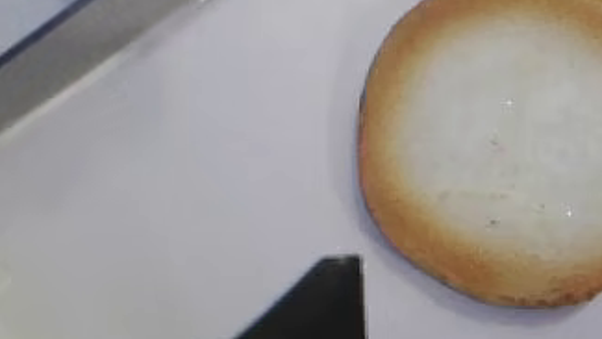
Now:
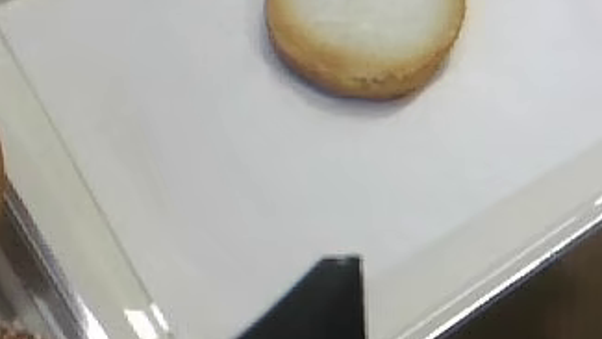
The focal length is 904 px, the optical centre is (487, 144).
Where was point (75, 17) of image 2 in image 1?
[66, 173]
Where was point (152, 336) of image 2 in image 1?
out of view
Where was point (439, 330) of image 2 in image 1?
out of view
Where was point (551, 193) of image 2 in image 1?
out of view
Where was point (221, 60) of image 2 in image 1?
[295, 235]
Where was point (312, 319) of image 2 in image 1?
on the gripper
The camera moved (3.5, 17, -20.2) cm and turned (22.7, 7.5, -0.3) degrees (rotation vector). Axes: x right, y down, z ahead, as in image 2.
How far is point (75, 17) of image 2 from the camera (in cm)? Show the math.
Same point in image 1: (66, 173)
Lens distortion: small
With the camera's turn undone = (66, 173) rotated by (-22.7, -7.5, 0.3) degrees = (-145, 573)
Disparity in y = 573 - 17 = 556 px
Pixels from centre = 573 - 144 = 429 px
Depth = (focal length × move down - pixels from centre × move ahead) / disparity = (904 × 17 - 429 × (-20.2)) / 556 = (15368 - (-8665.8)) / 556 = 24033.8 / 556 = 43.2 cm
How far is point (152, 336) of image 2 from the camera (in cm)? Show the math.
Same point in image 1: out of view, so can't triangulate
Depth by eye ≈ 38.4 cm
